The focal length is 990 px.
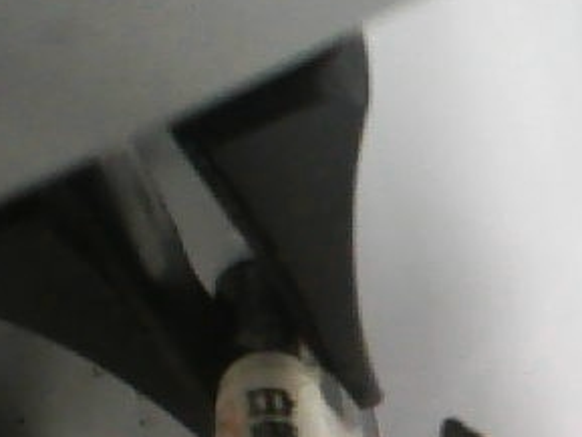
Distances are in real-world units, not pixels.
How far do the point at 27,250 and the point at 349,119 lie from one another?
0.147ft

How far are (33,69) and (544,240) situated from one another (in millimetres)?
325

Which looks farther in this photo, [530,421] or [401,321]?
[401,321]

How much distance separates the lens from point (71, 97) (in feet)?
0.259

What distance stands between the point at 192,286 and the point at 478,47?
0.289 m

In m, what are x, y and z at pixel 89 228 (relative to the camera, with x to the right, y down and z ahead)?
(-0.026, 0.001, 0.129)

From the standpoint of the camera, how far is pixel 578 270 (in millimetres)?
364

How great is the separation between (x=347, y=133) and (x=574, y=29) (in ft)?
0.911

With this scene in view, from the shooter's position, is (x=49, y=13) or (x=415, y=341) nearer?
(x=49, y=13)

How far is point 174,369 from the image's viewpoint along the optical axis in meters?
0.154

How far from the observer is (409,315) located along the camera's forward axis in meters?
0.429

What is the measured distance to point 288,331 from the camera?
0.529 feet

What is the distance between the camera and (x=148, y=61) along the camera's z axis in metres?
0.078

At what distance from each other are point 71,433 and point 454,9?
2.630 ft

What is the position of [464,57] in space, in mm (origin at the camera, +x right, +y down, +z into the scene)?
(73, -68, 426)

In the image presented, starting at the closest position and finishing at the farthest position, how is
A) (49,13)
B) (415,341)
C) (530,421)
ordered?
(49,13), (530,421), (415,341)

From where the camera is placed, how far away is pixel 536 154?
38.7 cm

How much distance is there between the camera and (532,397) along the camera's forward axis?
37.1 cm

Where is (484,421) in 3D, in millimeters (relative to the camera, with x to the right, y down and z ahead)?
(76, 80, 387)

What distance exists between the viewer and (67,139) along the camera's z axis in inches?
3.26

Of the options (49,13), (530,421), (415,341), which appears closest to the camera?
(49,13)
